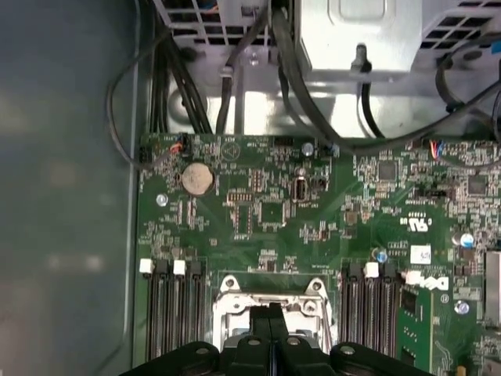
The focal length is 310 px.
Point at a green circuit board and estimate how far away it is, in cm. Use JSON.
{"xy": [279, 211], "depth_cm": 20.2}
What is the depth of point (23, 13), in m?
0.10
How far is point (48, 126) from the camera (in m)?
0.12
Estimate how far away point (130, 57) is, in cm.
19.1
